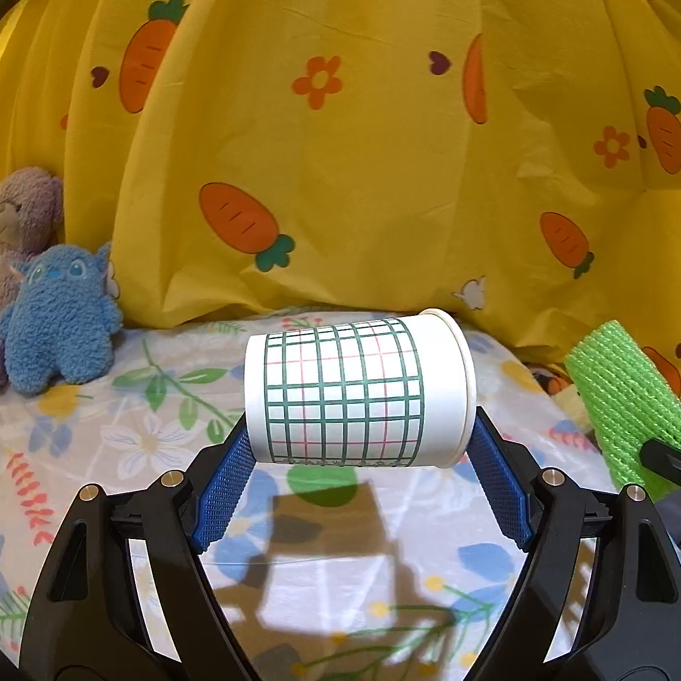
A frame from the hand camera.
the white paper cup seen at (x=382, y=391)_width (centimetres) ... 5
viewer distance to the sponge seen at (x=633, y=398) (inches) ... 5
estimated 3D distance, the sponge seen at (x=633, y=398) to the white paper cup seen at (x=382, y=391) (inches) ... 6
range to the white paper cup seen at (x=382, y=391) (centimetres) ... 10
